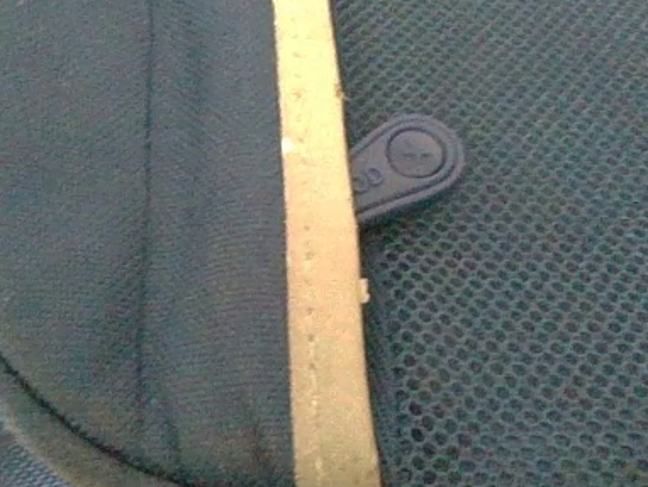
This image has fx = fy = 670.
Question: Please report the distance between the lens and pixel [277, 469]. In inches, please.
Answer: approx. 3 in

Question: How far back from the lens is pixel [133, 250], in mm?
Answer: approx. 113 mm

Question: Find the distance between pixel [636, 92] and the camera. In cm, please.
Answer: approx. 13 cm

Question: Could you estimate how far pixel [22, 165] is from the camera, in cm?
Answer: approx. 12 cm

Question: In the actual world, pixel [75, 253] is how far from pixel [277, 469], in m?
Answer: approx. 0.05 m

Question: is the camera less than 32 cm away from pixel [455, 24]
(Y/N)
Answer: Y

